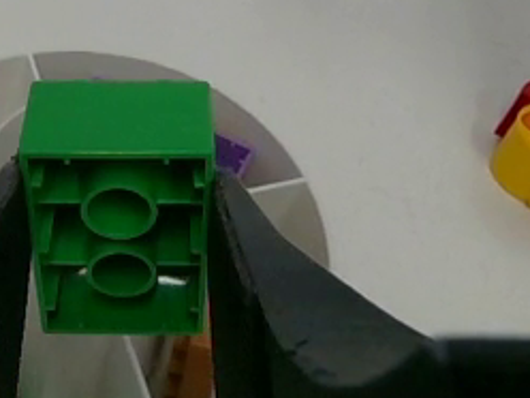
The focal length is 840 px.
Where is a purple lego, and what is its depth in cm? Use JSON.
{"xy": [238, 152], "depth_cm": 28.9}
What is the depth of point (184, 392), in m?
0.243
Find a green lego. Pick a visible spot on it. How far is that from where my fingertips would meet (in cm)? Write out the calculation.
Where the fingertips would meet: at (119, 184), depth ≈ 14.9 cm
Green lego: at (116, 155), depth ≈ 13.6 cm
Forward = object depth − fingertip depth = 13.6 − 14.9 = -1.3 cm
Right of the fingertips ≈ 0.0 cm
Down from the fingertips ≈ -0.6 cm
Straight-line distance = √(forward² + right² + down²) = √((-1.3)² + 0.0² + (-0.6)²) = 1.4 cm
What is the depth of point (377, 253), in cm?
36.9
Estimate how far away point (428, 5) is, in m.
0.499
